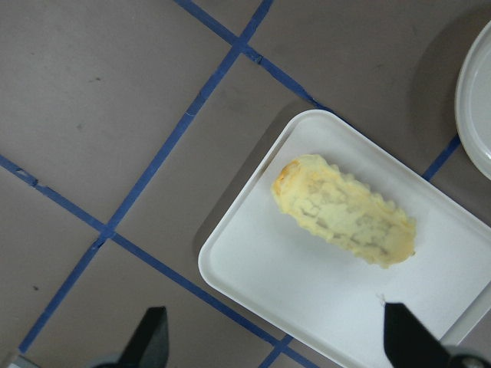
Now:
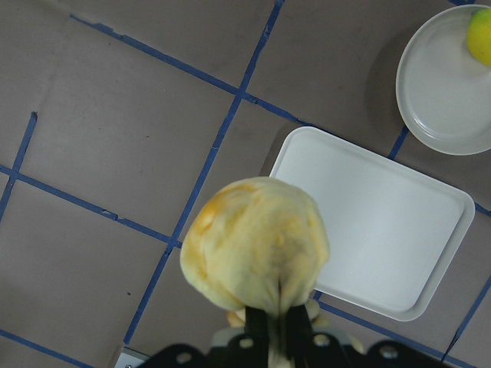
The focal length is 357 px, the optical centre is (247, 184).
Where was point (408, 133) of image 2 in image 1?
[457, 150]
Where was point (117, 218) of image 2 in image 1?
[36, 184]
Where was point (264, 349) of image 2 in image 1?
on the gripper
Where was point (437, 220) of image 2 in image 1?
[466, 272]
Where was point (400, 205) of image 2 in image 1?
[423, 242]
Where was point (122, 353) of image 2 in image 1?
[12, 364]
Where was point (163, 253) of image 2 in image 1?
[92, 244]
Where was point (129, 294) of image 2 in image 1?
[36, 288]
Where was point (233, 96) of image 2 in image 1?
[229, 46]
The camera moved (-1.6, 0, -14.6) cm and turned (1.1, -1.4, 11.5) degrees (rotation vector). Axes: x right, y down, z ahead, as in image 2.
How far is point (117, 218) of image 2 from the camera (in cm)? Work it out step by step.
In image 1: (36, 184)
Lens distortion: small
With the camera's turn undone = (36, 184) rotated by (-1.1, 1.4, -11.5) degrees = (52, 231)
Disparity in x = 52 - 117 = -65 px
Pixels from centre = 52 - 247 = -195 px
Depth = (focal length * move right - pixels from centre * move ahead) / disparity = (357 * (-1.6) - (-195) * (-14.6)) / (-65) = (-571.2 - 2847) / (-65) = -3418.2 / (-65) = 52.6 cm
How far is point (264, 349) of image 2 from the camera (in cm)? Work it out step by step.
In image 1: it moves with the camera, so can't triangulate
Estimated depth: about 11.0 cm
